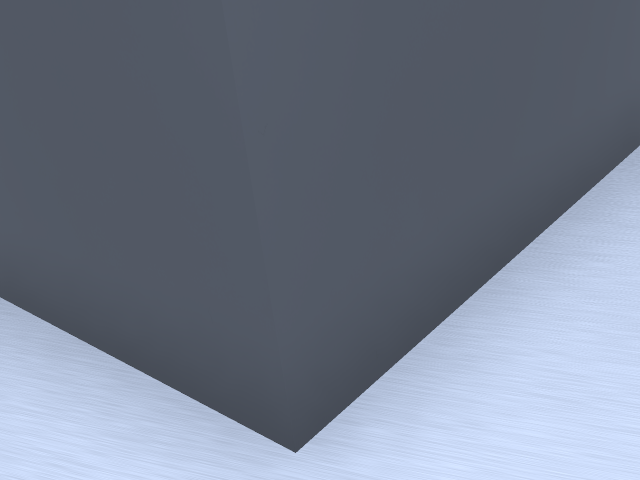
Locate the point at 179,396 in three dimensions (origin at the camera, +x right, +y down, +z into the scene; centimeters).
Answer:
(-4.4, 4.9, 25.0)

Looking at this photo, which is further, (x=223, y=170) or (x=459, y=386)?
(x=459, y=386)

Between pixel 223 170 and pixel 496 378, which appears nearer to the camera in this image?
pixel 223 170

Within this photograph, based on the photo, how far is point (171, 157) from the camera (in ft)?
0.655

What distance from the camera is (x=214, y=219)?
0.199m

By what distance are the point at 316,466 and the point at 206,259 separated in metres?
0.064

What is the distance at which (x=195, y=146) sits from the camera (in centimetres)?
19.1

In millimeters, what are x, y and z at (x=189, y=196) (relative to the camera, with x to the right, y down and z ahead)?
(-33, -11, 202)

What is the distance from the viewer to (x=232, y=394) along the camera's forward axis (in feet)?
0.756

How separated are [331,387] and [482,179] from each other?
0.300 ft

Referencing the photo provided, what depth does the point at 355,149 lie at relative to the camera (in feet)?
0.690

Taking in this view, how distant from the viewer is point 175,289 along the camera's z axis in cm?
22.6

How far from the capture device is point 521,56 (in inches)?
10.63

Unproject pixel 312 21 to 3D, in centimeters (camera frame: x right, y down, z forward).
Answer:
(-0.2, -5.1, 18.6)

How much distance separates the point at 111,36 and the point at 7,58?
5.6 cm

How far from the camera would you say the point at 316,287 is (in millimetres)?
211

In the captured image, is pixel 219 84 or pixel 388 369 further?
pixel 388 369

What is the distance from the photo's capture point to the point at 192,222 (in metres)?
0.206

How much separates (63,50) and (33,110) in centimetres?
3.2

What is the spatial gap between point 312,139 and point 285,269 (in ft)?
0.109
